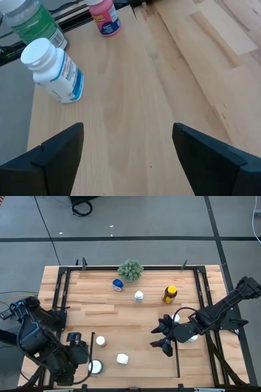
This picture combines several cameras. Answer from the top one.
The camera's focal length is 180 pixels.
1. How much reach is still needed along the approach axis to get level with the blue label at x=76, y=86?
0.135 meters
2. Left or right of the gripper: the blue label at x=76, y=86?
left
